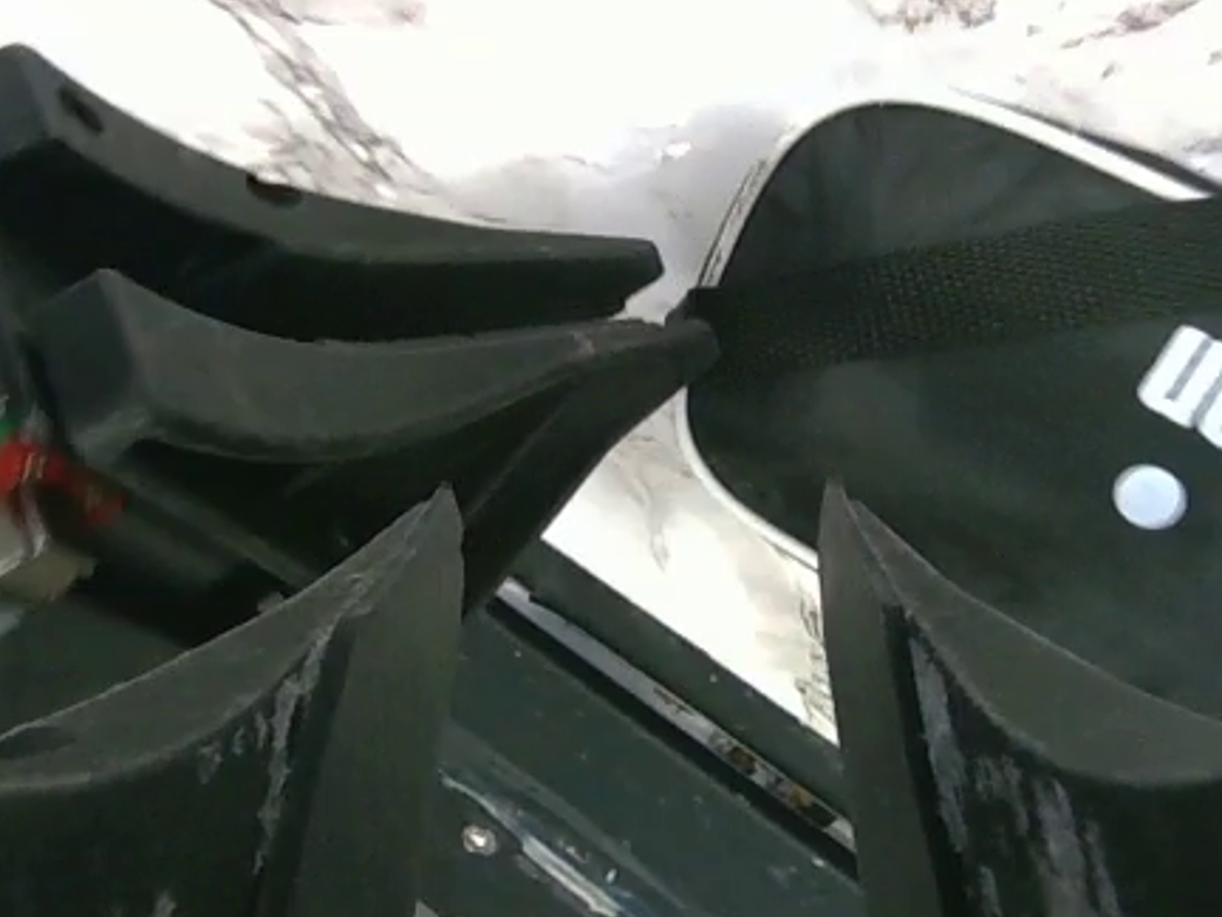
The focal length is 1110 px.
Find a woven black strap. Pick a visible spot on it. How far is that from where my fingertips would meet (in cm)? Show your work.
Where the fingertips would meet: at (638, 529), depth ≈ 14.9 cm
Woven black strap: at (1149, 261), depth ≈ 18.8 cm
Forward = object depth − fingertip depth = 18.8 − 14.9 = 3.9 cm
Right of the fingertips ≈ 8.5 cm
Down from the fingertips ≈ -4.0 cm
Straight-line distance = √(forward² + right² + down²) = √(3.9² + 8.5² + (-4.0)²) = 10.2 cm
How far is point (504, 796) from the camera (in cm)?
34.4
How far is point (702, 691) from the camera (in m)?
0.300
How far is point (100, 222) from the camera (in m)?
0.145
